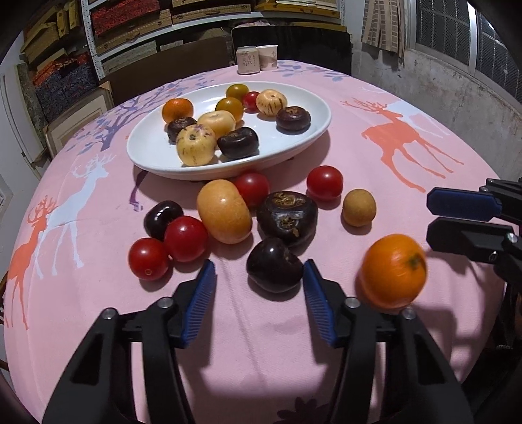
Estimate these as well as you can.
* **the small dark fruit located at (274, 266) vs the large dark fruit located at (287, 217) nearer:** small dark fruit
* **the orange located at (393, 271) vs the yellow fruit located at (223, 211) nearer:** orange
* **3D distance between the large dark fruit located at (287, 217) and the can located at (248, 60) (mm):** 554
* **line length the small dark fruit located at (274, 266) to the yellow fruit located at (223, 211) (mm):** 44
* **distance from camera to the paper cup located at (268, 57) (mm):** 470
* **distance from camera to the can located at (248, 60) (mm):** 453
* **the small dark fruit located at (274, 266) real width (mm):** 33
